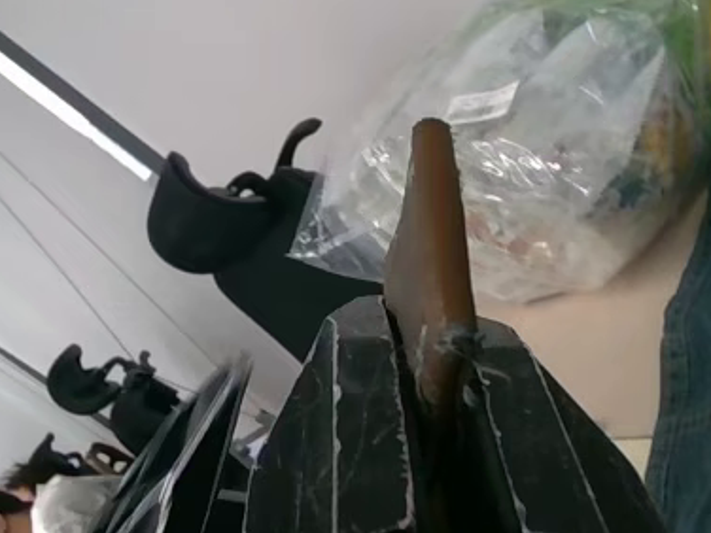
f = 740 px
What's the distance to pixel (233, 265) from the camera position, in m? Close to 1.042 metres.
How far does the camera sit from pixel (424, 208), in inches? 3.0 inches from the camera.
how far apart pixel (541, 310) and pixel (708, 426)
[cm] roughly 22.8 centimetres
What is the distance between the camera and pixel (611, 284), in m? It's roughly 0.497 metres from the lens.
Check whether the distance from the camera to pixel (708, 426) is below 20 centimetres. no
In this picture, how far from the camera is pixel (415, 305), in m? 0.077 metres, roughly.
